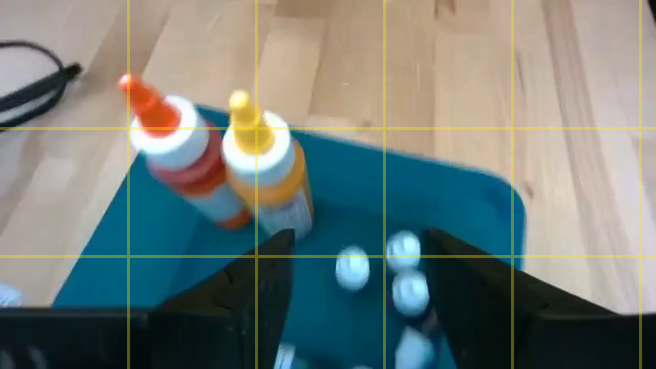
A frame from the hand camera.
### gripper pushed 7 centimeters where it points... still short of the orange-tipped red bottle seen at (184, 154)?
no

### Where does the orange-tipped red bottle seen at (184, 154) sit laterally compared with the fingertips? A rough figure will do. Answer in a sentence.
For the fingers to line up with the orange-tipped red bottle seen at (184, 154), the hand should shift 7 centimeters left.

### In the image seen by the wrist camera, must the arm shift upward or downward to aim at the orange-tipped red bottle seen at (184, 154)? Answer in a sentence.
For the jaws to point directly at the orange-tipped red bottle seen at (184, 154), the camera frame direction is up.

